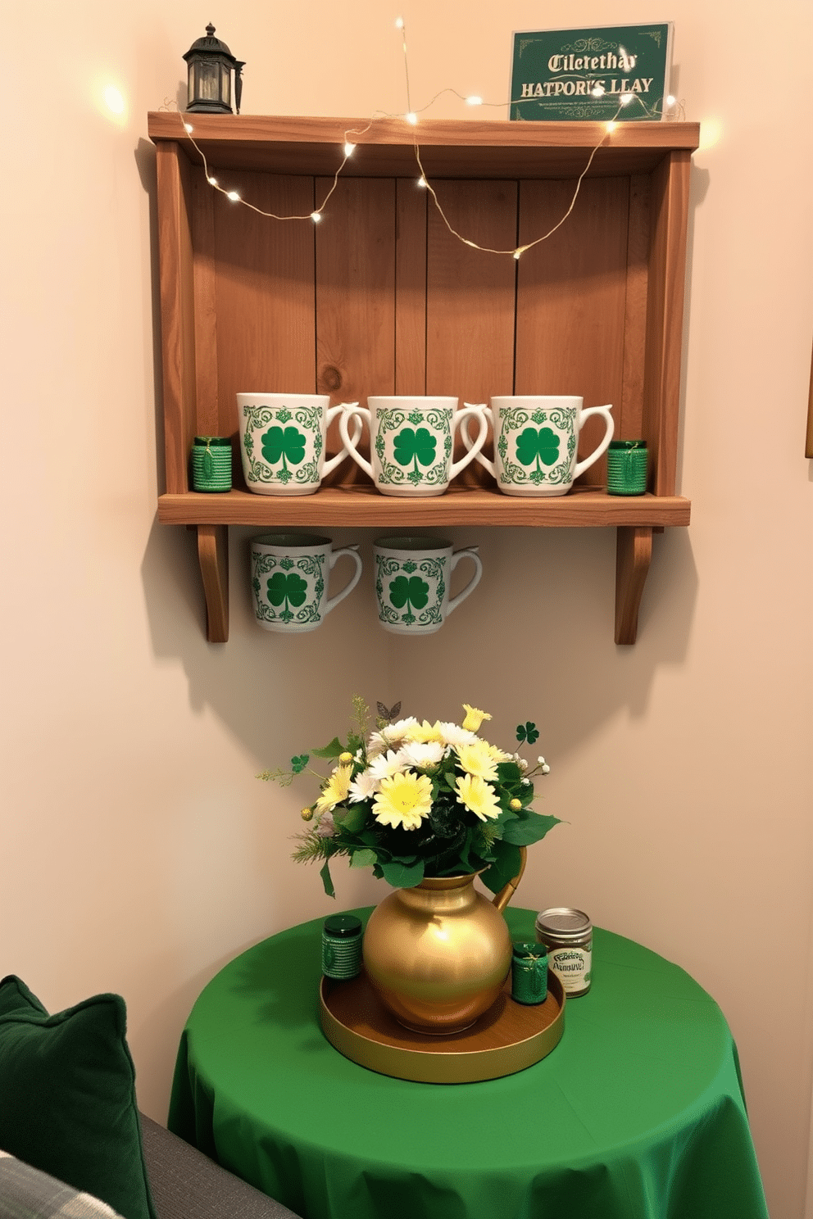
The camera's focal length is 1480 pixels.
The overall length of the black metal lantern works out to 0.09 meters.
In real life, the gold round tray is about 0.22 meters long.
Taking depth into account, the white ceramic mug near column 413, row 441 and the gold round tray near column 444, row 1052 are 0.57 meters apart.
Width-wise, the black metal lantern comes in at 0.05 meters.
